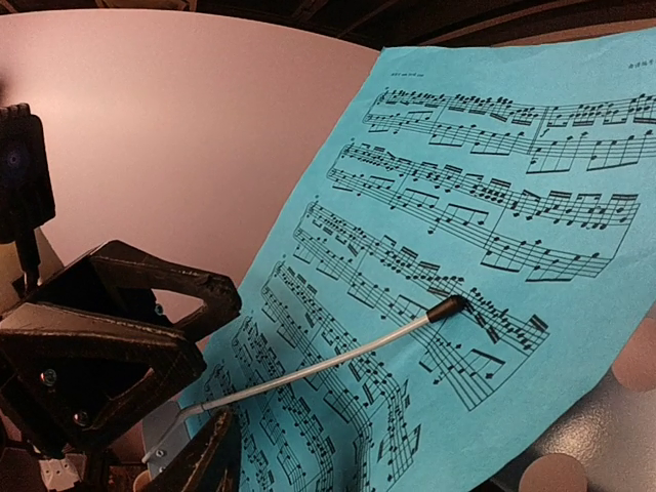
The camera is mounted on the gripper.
[request] What distance separates the point at [584, 369] from the camera?
[reply] about 0.071 meters
[request] Estimate the camera's range to the point at [113, 462].
[reply] about 0.603 meters
[request] what depth is the point at [347, 75] at
[reply] about 0.634 meters
[request] Quick check: how far is the point at [571, 436] from the point at [347, 75]?
[reply] about 0.686 meters
[request] Taking depth into account, what's the distance between the point at [113, 462] and the point at [550, 213]?
[reply] about 0.897 meters
[request] Can you estimate how far the point at [95, 30] is from the point at [419, 31]?
[reply] about 2.919 meters
[request] distance from camera to the point at [550, 213]?
[reply] about 0.102 meters
[request] Report the depth value at the point at [571, 436].
[reply] about 0.068 meters
